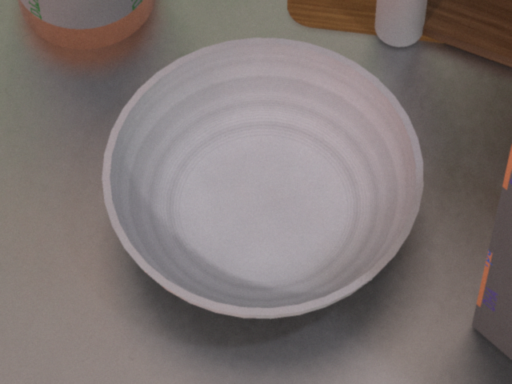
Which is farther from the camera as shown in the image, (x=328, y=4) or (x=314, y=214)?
(x=328, y=4)

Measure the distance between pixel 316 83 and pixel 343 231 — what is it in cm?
6.2

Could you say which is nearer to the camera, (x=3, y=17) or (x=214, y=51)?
(x=214, y=51)

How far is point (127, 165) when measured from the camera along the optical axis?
68.0 cm

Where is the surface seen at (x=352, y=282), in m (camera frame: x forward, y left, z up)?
(0.640, -0.036, -0.034)

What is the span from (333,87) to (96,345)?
140mm

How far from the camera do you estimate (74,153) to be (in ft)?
2.32

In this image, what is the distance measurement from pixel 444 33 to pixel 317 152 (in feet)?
0.26

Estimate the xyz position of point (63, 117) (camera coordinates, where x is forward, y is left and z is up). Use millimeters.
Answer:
(717, 80, 31)

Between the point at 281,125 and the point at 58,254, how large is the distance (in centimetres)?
10.5

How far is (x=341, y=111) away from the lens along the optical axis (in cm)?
69.8

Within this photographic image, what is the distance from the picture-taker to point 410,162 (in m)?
0.67

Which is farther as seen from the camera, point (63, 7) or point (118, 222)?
point (63, 7)

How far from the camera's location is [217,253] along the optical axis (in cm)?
68.0

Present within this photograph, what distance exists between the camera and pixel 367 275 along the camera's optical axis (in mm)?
641

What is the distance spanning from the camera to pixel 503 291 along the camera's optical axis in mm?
625

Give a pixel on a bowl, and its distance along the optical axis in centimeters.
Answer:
(262,177), 69.7 centimeters

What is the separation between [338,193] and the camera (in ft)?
2.27
